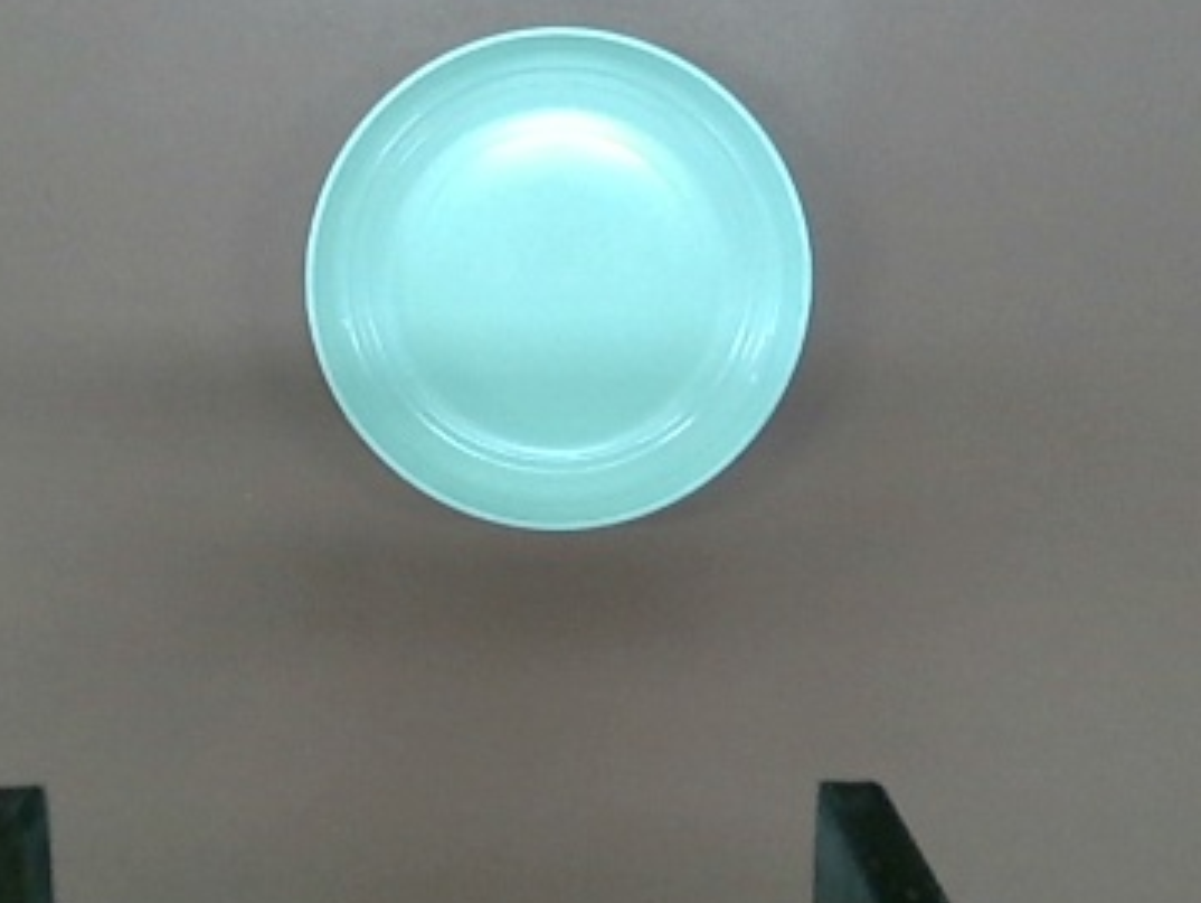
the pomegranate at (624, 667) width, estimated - can't see any pomegranate
